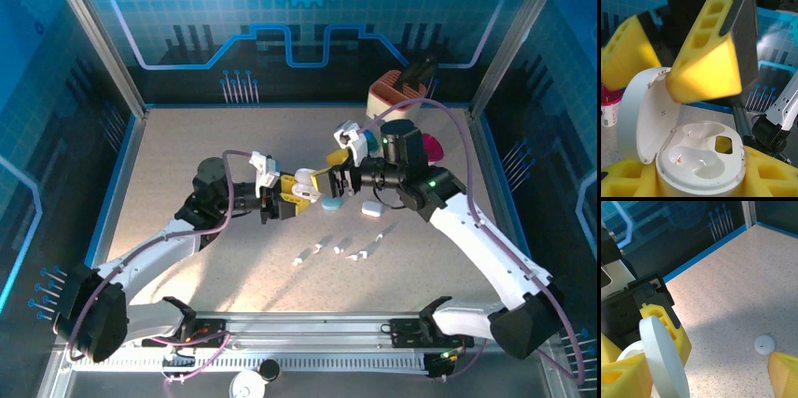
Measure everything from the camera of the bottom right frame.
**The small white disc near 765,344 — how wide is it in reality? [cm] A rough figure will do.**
roughly 5 centimeters

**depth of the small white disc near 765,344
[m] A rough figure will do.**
roughly 0.38 meters

